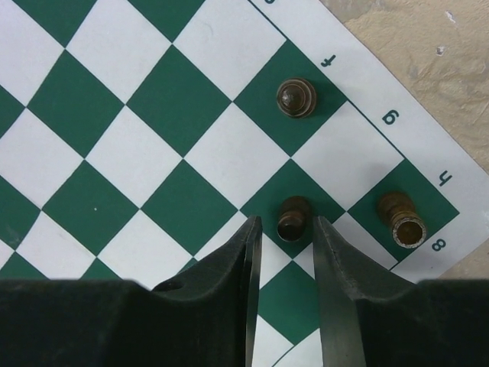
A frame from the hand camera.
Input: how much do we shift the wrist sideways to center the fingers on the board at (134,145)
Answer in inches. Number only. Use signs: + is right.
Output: -2.9
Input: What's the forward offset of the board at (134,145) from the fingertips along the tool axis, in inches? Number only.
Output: 1.4
